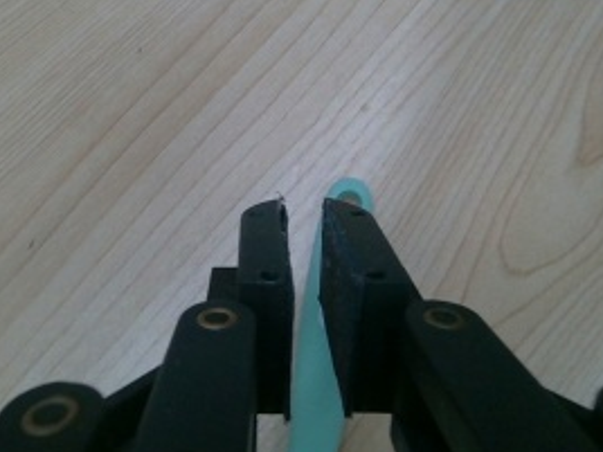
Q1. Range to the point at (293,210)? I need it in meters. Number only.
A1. 0.157

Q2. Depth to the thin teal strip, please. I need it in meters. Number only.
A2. 0.128

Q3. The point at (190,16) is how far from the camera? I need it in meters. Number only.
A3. 0.179

